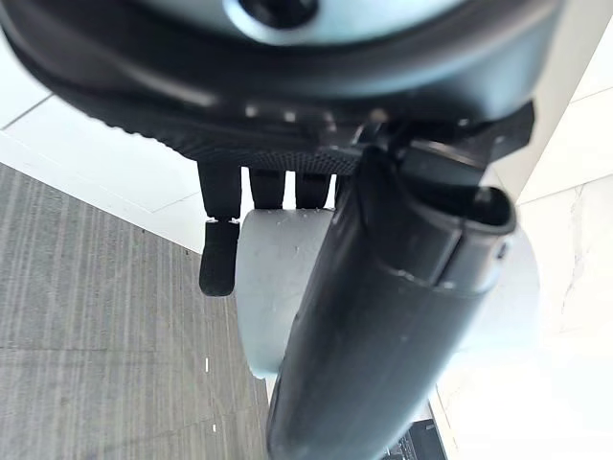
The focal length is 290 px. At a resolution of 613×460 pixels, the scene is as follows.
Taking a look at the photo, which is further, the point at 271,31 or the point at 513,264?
the point at 513,264

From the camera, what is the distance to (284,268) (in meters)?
0.097

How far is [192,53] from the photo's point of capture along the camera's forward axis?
0.045m

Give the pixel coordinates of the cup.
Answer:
[283,288]

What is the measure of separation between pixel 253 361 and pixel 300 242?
4.2 cm

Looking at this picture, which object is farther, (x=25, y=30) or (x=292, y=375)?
(x=292, y=375)

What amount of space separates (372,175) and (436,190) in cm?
1.2

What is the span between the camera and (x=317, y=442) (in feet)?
0.210

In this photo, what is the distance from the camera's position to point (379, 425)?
0.200 ft

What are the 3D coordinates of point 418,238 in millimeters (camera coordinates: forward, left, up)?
(46, -15, 1)

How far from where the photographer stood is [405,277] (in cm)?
4.7

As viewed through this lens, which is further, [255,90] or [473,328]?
[473,328]

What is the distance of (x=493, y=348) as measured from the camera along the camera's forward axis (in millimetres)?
99

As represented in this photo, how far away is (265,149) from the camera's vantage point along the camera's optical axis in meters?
0.060

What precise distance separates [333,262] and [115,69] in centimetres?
4.7

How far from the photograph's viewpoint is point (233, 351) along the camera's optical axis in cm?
129.3

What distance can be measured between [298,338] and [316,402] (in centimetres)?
1.3

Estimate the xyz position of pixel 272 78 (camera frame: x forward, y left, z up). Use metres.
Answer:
(0.046, 0.008, 0.026)
